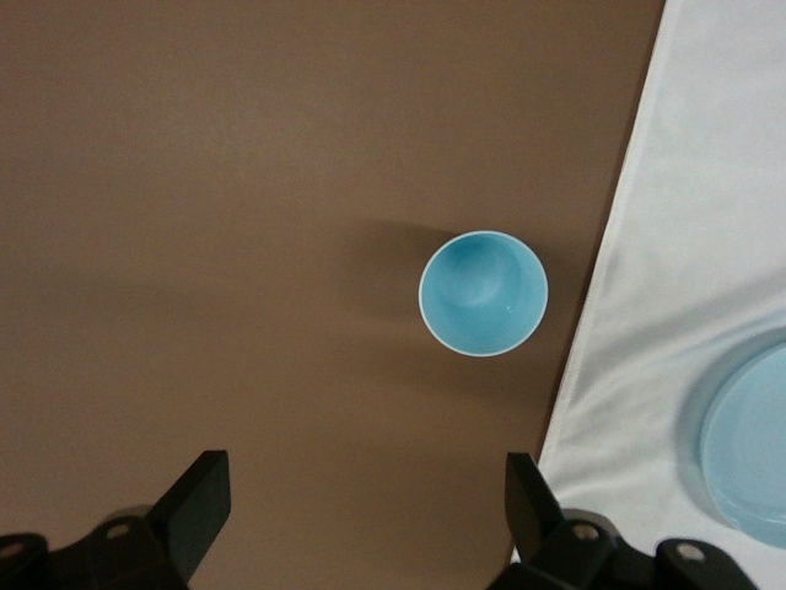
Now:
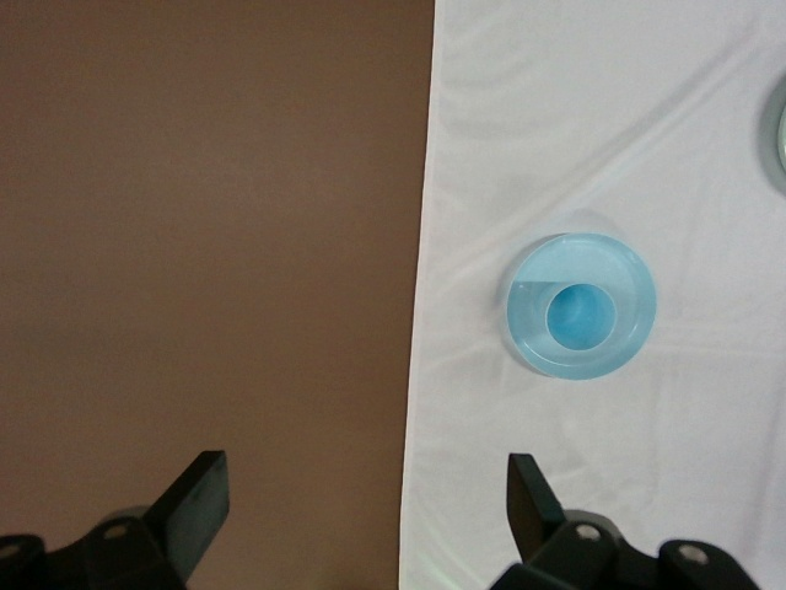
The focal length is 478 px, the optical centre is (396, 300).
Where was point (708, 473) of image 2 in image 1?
out of view
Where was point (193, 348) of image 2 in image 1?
[203, 423]
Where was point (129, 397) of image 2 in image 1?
[98, 481]
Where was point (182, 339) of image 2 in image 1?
[187, 408]
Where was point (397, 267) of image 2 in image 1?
[539, 342]
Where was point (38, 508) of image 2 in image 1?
out of view
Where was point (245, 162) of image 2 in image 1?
[319, 146]
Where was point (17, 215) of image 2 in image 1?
out of view
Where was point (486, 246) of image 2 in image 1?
[685, 328]
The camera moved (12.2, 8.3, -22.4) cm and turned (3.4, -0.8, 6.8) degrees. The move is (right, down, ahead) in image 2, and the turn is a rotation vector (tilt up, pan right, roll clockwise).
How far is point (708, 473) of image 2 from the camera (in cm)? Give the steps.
Same point in image 1: out of view, so can't triangulate
Depth by eye ≈ 62.8 cm
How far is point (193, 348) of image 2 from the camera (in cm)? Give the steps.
Same point in image 1: (203, 423)
Lens distortion: small
Without the rotation = (203, 423) rotated by (-3.4, 0.8, -6.8) degrees = (225, 475)
Disparity in y = 475 - 348 = 127 px
Pixels from centre = 475 - 300 = 175 px
Depth = (focal length · move down - pixels from centre · move ahead) / disparity = (478 · 8.3 - 175 · (-22.4)) / 127 = (3967.4 - (-3920)) / 127 = 7887.4 / 127 = 62.1 cm
